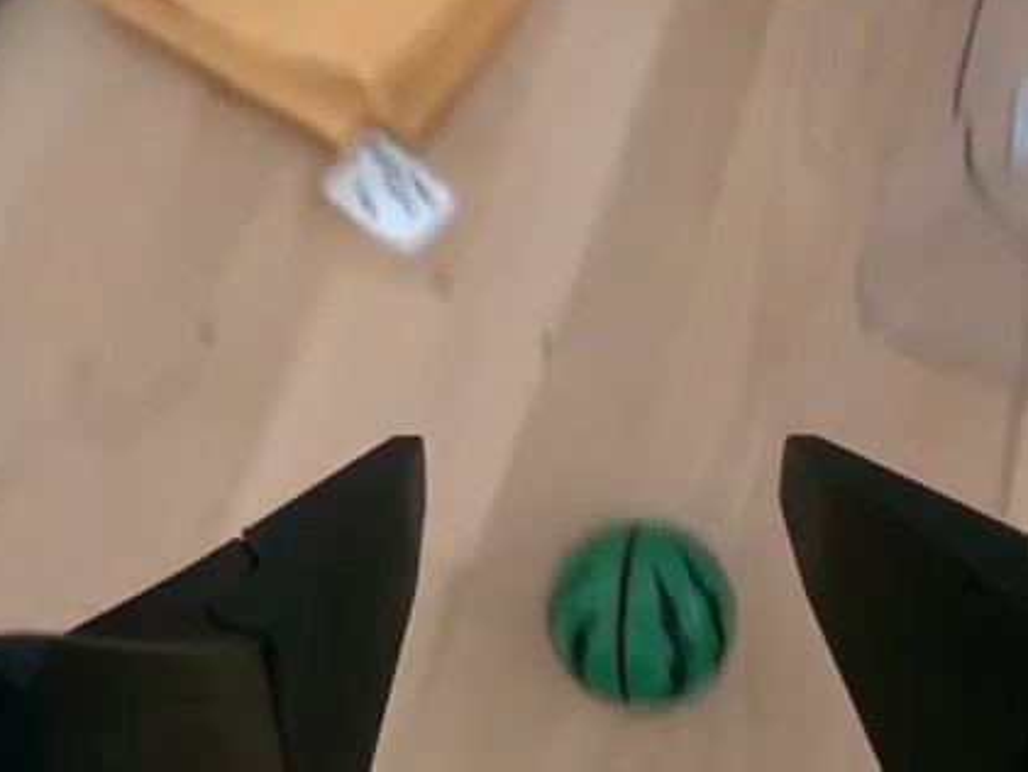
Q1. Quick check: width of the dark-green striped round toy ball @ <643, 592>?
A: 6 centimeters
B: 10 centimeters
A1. A

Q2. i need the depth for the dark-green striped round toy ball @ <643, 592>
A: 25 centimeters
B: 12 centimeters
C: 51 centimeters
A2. A

